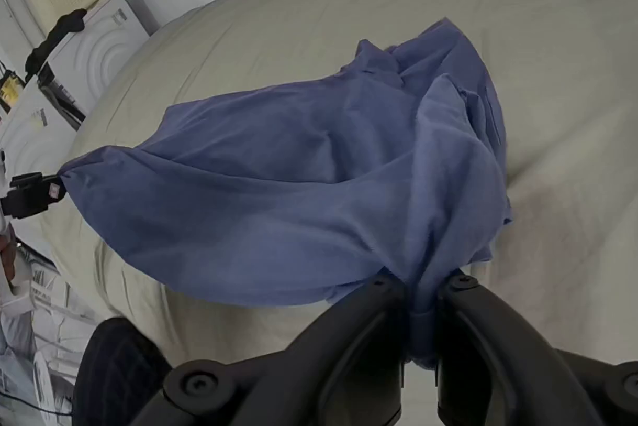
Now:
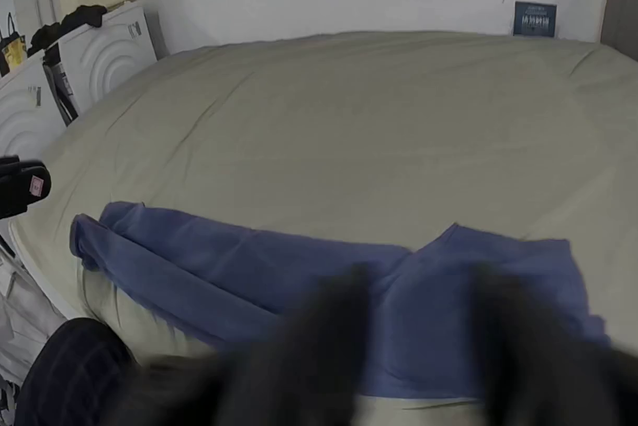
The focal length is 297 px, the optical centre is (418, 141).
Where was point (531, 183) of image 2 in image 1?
[513, 130]
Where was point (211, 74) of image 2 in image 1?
[193, 40]
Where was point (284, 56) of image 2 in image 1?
[260, 4]
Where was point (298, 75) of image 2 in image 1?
[269, 23]
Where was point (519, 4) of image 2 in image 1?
out of view
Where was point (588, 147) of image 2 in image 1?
[594, 75]
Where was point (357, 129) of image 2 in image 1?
[319, 78]
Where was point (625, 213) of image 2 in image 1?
[634, 170]
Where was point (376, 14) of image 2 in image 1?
out of view
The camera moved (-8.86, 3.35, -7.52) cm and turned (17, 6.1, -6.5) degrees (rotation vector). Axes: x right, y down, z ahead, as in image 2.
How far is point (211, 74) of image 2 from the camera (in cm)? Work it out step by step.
Same point in image 1: (193, 40)
Lens distortion: too large to triangulate
Estimated depth ≈ 79.7 cm
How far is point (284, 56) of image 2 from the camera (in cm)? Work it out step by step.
Same point in image 1: (260, 4)
Lens distortion: too large to triangulate
Estimated depth ≈ 86.3 cm
